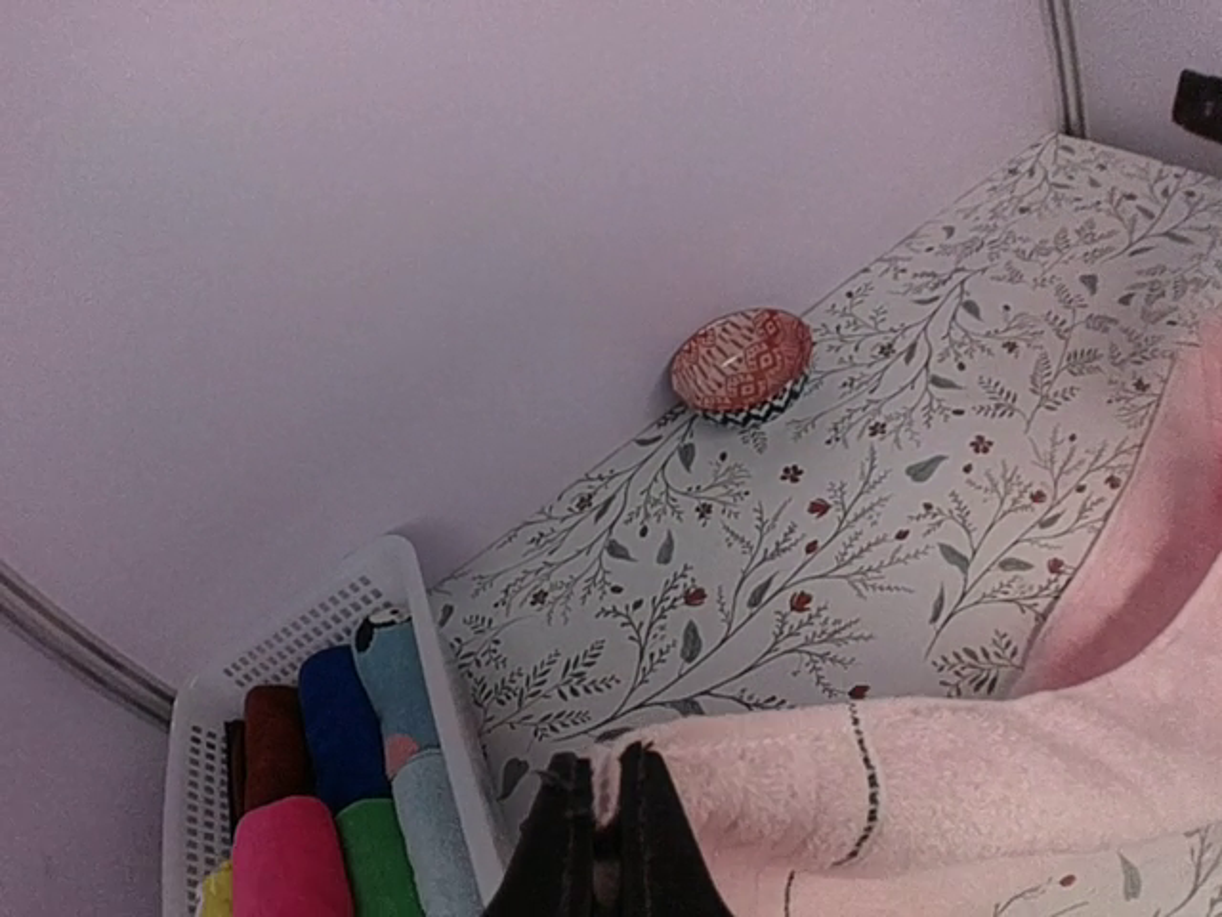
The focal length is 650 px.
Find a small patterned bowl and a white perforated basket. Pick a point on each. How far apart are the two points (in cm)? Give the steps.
Small patterned bowl: pixel (739, 371), depth ≈ 54.5 cm
White perforated basket: pixel (379, 577), depth ≈ 45.3 cm
Offset across the image ≈ 32.4 cm
Depth offset = 54.5 - 45.3 = 9.2 cm
Total distance = √(offset across the image² + depth offset²) = √(32.4² + 9.2²) = 33.7 cm
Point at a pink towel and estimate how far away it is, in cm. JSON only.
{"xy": [1142, 616], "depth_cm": 27.5}
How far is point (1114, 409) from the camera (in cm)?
36.7
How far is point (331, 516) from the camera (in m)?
0.48
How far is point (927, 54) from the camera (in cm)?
50.6
